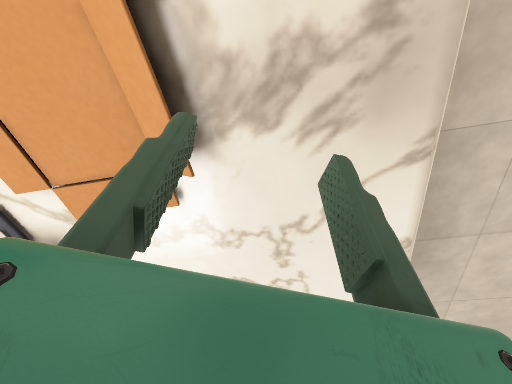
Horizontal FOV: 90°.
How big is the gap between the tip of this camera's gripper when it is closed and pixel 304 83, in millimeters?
55

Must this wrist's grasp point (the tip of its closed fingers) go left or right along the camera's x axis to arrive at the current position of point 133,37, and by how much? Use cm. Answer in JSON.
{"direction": "left", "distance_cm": 6.6}

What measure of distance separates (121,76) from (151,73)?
28mm

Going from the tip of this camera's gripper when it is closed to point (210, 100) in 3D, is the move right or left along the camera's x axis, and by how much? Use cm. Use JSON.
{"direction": "left", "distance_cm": 3.4}

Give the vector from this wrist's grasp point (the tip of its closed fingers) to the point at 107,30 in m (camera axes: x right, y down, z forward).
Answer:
(-0.083, -0.062, -0.007)

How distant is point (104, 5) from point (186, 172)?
0.322 feet

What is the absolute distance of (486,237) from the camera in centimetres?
127.6

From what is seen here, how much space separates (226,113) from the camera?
175 mm

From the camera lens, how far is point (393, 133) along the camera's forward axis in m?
0.179

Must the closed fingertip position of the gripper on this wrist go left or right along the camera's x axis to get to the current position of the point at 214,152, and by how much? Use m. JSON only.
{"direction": "left", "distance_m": 0.035}

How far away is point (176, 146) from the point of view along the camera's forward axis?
102 mm

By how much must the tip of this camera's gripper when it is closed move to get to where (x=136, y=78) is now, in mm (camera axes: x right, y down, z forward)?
(-73, -41, 3)

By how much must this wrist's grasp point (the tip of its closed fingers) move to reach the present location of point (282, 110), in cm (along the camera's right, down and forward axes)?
(1.4, -3.0, 2.8)

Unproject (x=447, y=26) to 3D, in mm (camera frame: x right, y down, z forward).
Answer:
(107, -92, 142)

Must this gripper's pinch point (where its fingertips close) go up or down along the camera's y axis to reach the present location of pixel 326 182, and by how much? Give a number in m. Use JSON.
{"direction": "down", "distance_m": 0.020}

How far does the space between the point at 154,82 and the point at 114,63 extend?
3.2 cm

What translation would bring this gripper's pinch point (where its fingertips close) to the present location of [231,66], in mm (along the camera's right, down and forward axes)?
(-19, -53, 14)

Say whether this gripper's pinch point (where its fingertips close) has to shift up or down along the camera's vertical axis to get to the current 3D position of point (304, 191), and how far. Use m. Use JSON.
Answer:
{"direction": "down", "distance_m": 0.024}

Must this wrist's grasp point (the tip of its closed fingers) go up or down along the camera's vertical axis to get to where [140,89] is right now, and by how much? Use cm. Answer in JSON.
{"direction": "up", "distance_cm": 3.6}

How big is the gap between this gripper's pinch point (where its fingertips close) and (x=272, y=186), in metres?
0.069
